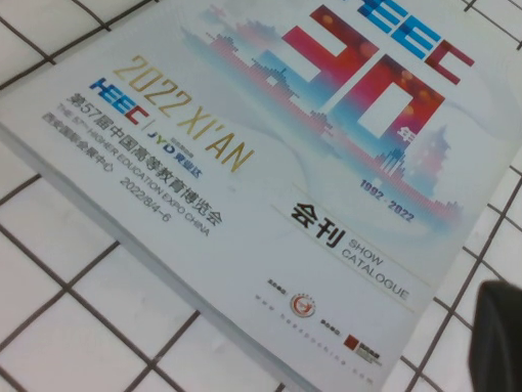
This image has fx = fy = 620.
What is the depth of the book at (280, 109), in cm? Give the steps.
Physical size: about 21.3 cm
Edge pixels: (158, 4), (454, 258)
Size in the image = sqrt((454 - 158)^2 + (258 - 4)^2) = 390 px
Distance = focal length * physical size / size in the image = 620 * 21.3 / 390 = 33.9 cm
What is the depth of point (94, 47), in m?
0.322
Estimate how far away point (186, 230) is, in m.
0.281
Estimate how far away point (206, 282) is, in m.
0.272
